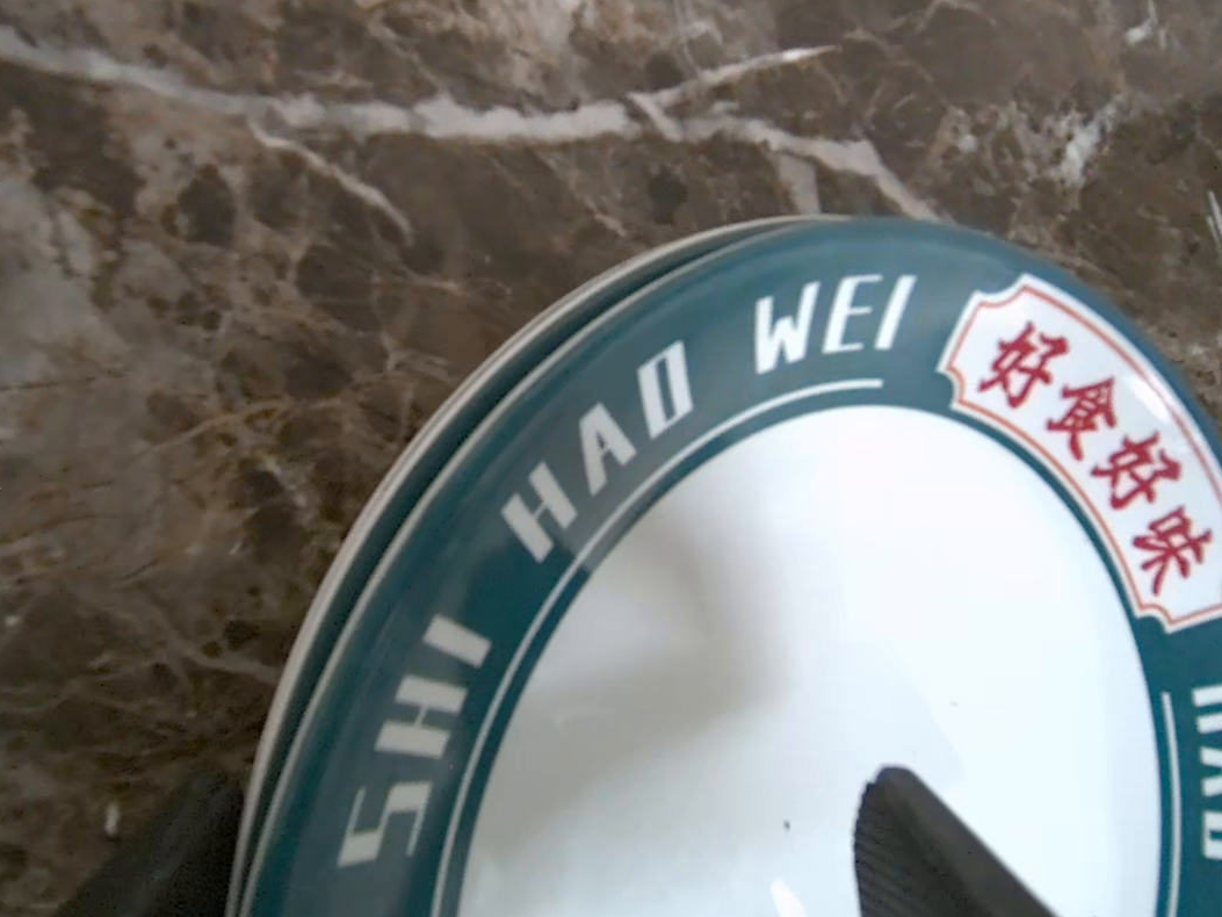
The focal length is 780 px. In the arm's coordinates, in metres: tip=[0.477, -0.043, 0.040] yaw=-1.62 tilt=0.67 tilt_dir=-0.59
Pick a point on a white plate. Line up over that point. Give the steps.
White plate: at (831, 577)
Going straight down, the gripper lands at: (475, 744)
Error right in the picture ≈ 0.049 m
Error up in the picture ≈ 0.024 m
Picture right, in the arm's axes = (cos(yaw), sin(yaw)) = (cos(-1.62), sin(-1.62)) = (-0.049, -0.999)
Picture up, in the arm's axes = (-sin(yaw), cos(yaw)) = (0.999, -0.049)
Move = error right × picture right + error up × picture up = 0.049 × (-0.049, -0.999) + 0.024 × (0.999, -0.049) = (0.022, -0.050) m
New position = tip + move = (0.477, -0.043) + (0.022, -0.050) = (0.499, -0.093) m
Distance to move = √(0.022² + (-0.050)²) = 0.055 m
Lined up to begin with (within 0.02 m)? 0.055 ≥ 0.02, so no
